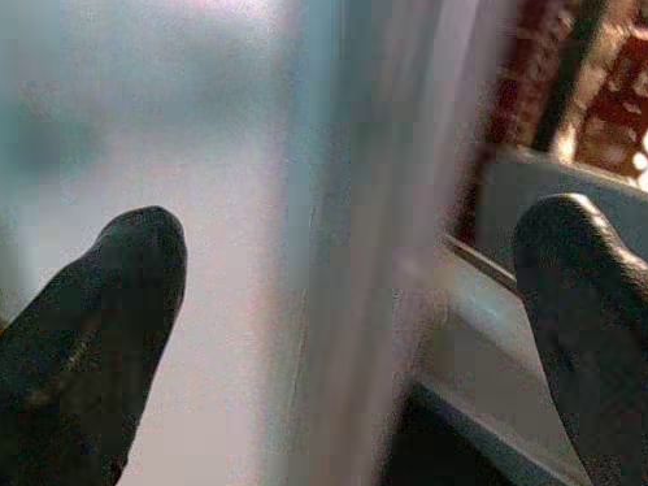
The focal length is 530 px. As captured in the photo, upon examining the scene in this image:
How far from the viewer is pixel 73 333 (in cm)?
6.2

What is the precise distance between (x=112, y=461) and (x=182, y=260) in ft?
0.115

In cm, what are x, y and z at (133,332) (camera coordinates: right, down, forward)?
(-2.7, 1.2, 7.3)

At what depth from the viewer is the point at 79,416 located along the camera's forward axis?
61 mm

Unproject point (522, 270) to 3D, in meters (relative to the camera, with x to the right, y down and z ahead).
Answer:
(0.037, 0.005, 0.099)

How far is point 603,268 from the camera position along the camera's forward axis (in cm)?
7.7

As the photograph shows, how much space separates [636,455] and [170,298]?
0.070 meters

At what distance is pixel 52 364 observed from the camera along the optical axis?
2.31 inches

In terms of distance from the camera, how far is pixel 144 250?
0.081 metres

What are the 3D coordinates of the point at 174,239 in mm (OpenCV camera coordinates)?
(-26, -1, 91)

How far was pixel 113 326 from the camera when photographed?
0.068 m

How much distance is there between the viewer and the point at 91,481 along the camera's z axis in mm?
64

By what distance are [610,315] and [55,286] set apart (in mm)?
73

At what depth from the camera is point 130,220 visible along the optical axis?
0.285 feet

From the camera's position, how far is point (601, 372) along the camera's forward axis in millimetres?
72
